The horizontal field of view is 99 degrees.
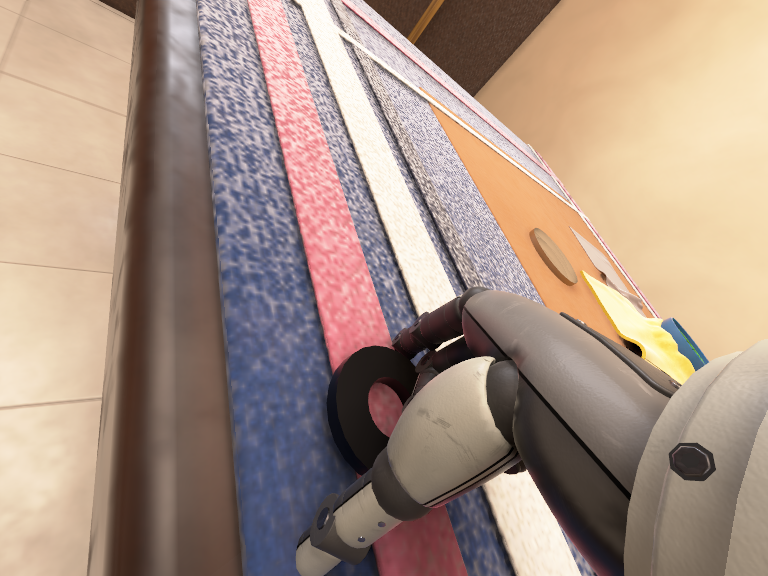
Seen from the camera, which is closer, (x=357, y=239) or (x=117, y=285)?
(x=117, y=285)

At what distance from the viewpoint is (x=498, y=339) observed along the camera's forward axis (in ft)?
0.272

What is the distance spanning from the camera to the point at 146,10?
224 mm

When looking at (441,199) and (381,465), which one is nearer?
(381,465)

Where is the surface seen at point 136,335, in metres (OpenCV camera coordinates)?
(-0.088, 0.017, 0.117)

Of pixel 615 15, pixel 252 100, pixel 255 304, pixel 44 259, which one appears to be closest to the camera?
pixel 255 304

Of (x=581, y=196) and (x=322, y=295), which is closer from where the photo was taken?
(x=322, y=295)

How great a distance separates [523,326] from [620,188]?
177.8 cm

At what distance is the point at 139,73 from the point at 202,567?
247 mm

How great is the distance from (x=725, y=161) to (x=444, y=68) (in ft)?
4.513

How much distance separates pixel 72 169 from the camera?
33.80 inches

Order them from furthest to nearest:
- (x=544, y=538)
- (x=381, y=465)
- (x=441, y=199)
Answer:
(x=441, y=199) > (x=544, y=538) > (x=381, y=465)

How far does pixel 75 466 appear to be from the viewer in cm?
58.6

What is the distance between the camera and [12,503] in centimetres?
52.3

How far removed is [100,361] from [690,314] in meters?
1.844

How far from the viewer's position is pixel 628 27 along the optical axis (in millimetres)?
1509

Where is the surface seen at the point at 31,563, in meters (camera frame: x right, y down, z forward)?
(-0.536, 0.419, 0.504)

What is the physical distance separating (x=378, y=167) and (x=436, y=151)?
0.179 m

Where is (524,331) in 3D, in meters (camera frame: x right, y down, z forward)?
(0.033, 0.010, 0.078)

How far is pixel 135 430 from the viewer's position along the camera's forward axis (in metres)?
0.103

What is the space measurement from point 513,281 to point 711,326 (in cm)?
138.3

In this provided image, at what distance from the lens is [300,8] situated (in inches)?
15.04

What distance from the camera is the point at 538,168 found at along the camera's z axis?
3.272ft
